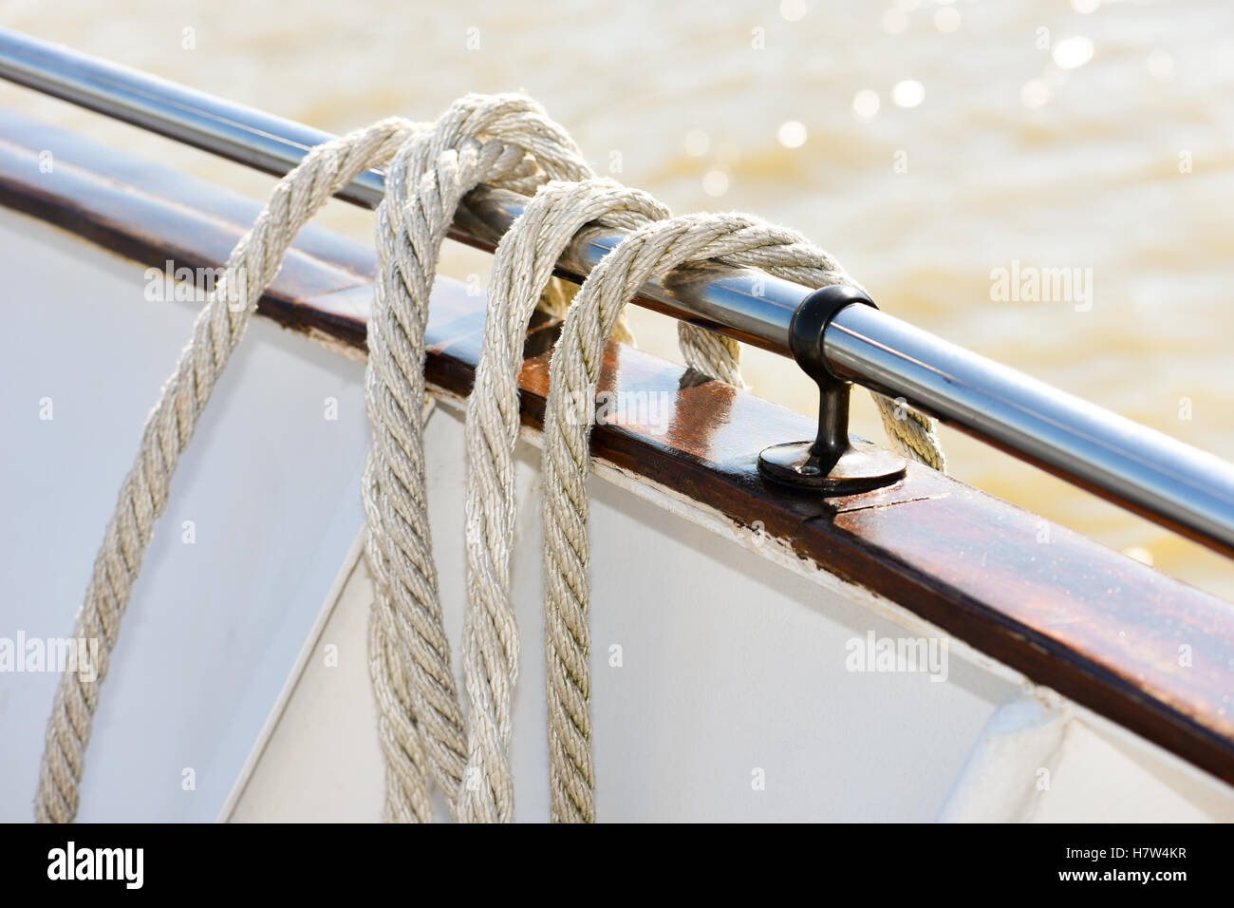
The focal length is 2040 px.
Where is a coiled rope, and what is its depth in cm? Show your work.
Position in the image: (493, 441)
Edges: (66, 818), (579, 151)
Size in pixels = √((579 − 66)² + (818 − 151)²) = 841 px
True size ≈ 40.0 cm
Depth = focal length × true size / size in pixels = 2040 × 40.0 / 841 = 97.0 cm
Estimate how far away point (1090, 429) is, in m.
0.82
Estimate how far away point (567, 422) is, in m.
0.92
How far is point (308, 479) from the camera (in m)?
1.12
